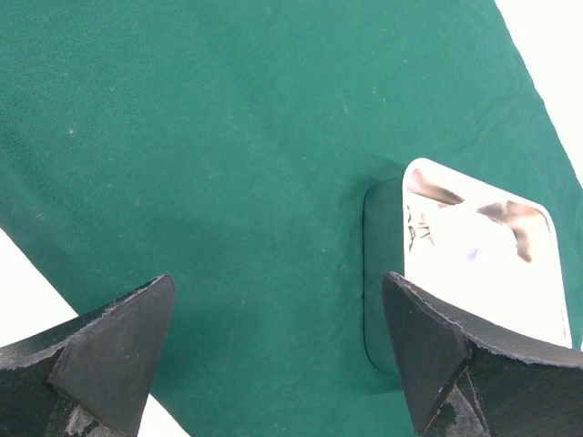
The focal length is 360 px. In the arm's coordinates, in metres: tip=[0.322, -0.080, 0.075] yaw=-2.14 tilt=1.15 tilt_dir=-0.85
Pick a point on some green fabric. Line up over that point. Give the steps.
Green fabric: pixel (205, 141)
Spot straight below the gripper: (221, 286)
Gap right in the picture ≈ -0.015 m
Gap up in the picture ≈ 0.085 m
Picture right, in the arm's axes = (cos(yaw), sin(yaw)) = (cos(-2.14), sin(-2.14)) = (-0.539, -0.842)
Picture up, in the arm's axes = (-sin(yaw), cos(yaw)) = (0.842, -0.539)
Move = gap right × picture right + gap up × picture up = -0.015 × (-0.539, -0.842) + 0.085 × (0.842, -0.539) = (0.080, -0.033) m
Target = tip + move = (0.322, -0.080) + (0.080, -0.033) = (0.402, -0.113) m
Distance to move = √(0.080² + (-0.033)²) = 0.087 m
Lined up before the move (within 0.02 m)? 0.087 ≥ 0.02, so no
